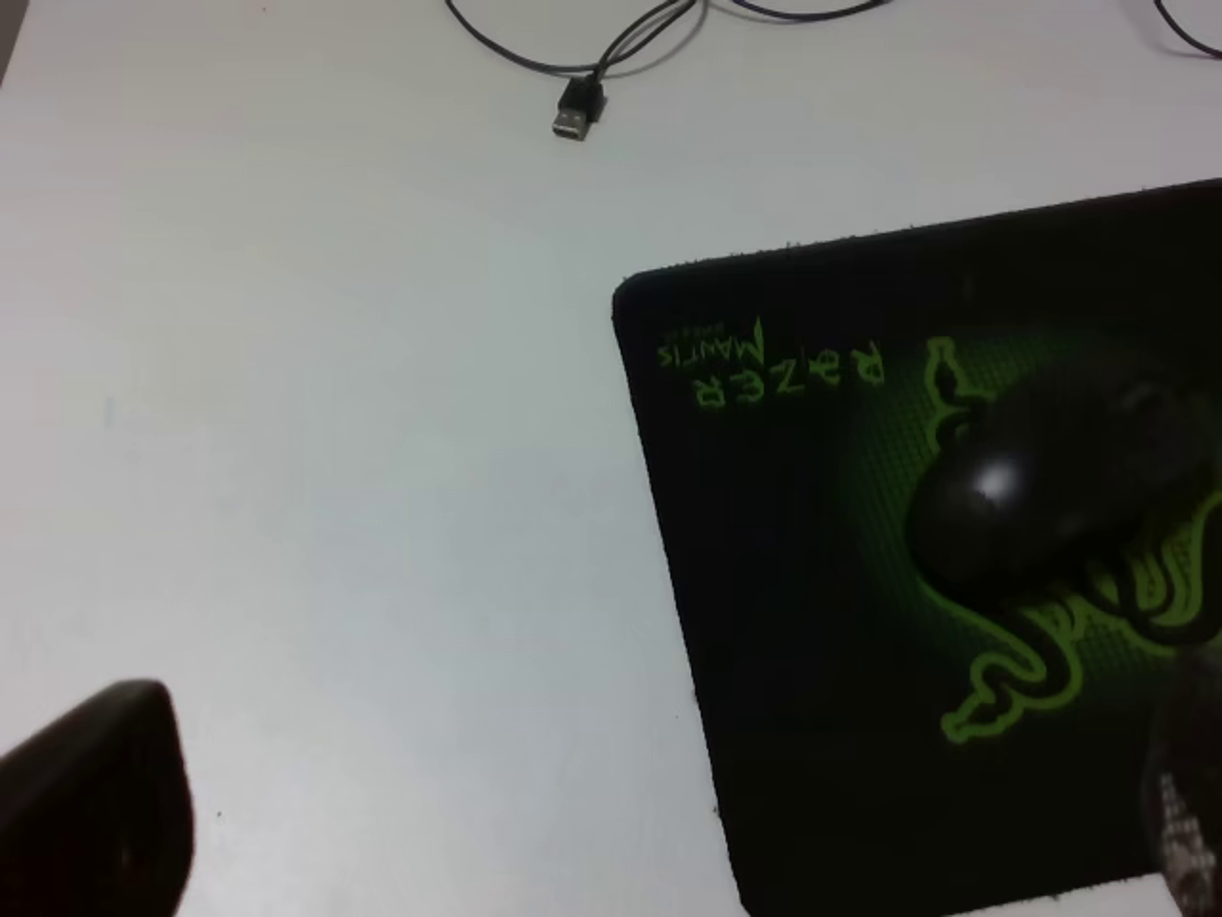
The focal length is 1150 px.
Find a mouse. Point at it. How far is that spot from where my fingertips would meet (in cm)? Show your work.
Where the fingertips would meet: at (654, 746), depth ≈ 12.4 cm
Mouse: at (1089, 457), depth ≈ 37.9 cm
Forward = object depth - fingertip depth = 37.9 - 12.4 = 25.5 cm
Right of the fingertips ≈ 14.8 cm
Down from the fingertips ≈ -3.2 cm
Distance = √(forward² + right² + down²) = √(25.5² + 14.8² + (-3.2)²) = 29.7 cm
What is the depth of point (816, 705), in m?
0.36
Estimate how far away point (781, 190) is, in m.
0.47
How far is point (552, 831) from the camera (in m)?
0.34
